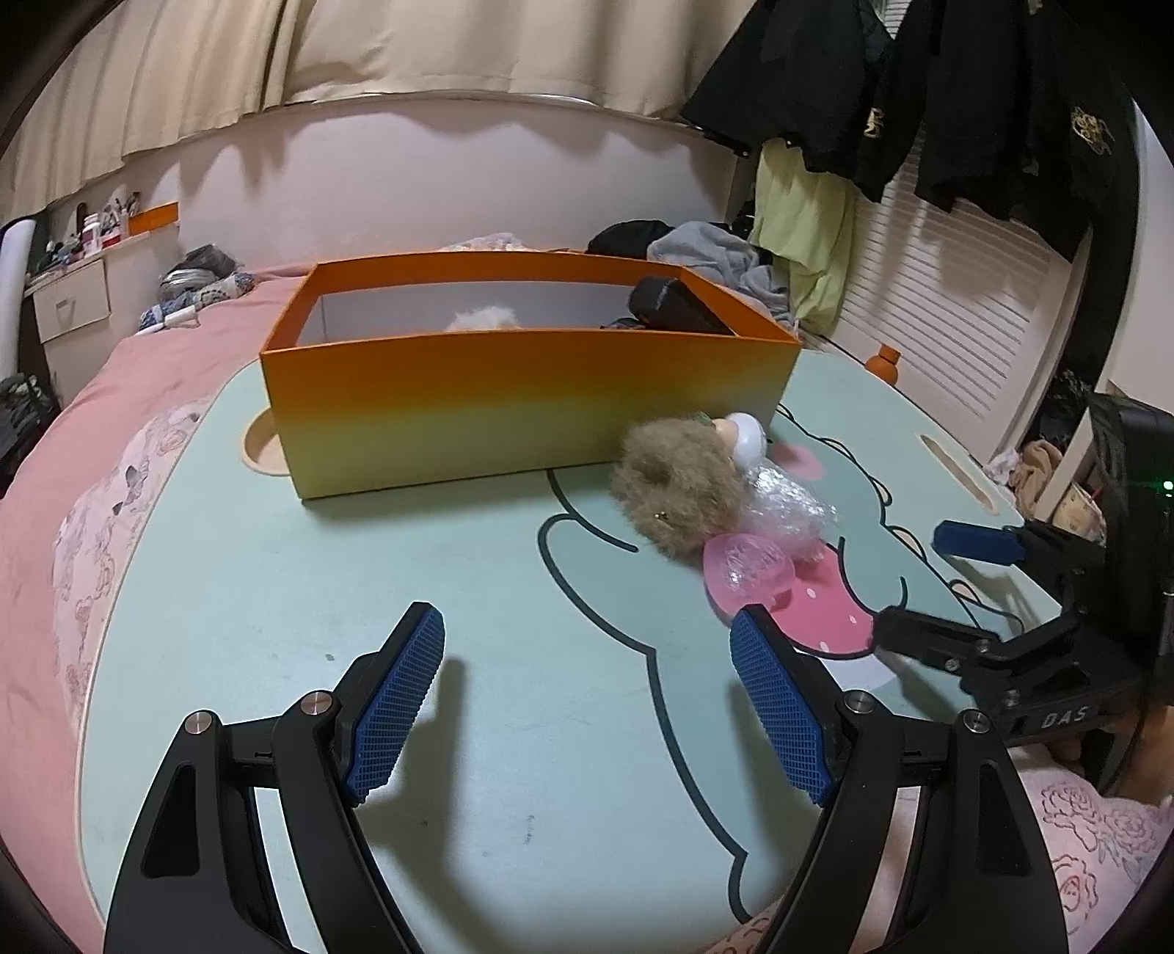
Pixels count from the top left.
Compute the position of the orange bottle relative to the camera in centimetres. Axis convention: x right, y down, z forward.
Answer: [55.9, -24.1, 68.7]
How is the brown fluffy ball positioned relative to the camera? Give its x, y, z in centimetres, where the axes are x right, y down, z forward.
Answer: [3.4, -0.1, 16.1]
